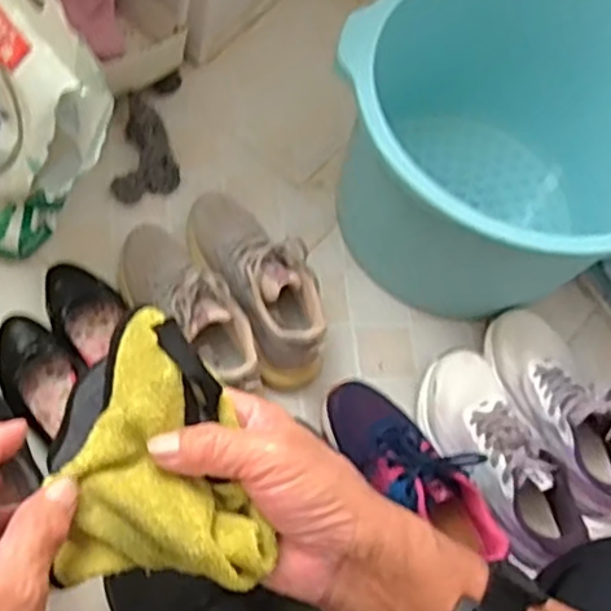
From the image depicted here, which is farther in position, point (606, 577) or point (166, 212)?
point (166, 212)

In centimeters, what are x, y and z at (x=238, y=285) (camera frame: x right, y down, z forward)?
(-7.8, -2.0, 87.4)

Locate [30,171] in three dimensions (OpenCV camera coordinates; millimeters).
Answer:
(-272, -131, 750)

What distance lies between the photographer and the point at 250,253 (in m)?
0.853

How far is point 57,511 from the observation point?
13.22 inches

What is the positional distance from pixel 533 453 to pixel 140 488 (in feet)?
1.825

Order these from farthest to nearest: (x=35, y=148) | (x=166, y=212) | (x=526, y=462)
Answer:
1. (x=166, y=212)
2. (x=526, y=462)
3. (x=35, y=148)

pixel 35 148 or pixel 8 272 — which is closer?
pixel 35 148

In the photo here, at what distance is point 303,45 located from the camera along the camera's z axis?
115.1cm

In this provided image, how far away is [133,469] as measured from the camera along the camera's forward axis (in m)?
0.367

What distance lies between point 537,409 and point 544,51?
40.5cm

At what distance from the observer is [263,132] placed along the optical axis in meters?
1.059

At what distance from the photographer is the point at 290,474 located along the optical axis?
0.352m

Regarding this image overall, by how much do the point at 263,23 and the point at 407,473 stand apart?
0.688 metres

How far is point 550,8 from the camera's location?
943 mm

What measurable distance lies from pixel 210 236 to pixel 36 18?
314 mm

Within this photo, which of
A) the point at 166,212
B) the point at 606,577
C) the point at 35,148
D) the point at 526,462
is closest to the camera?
the point at 606,577

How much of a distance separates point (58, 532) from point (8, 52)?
1.718 feet

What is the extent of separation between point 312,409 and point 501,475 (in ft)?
0.677

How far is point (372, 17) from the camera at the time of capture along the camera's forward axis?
0.866m

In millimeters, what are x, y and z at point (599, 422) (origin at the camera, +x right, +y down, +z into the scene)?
(304, 130, 900)

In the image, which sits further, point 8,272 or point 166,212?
point 166,212

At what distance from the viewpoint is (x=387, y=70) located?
1053 mm
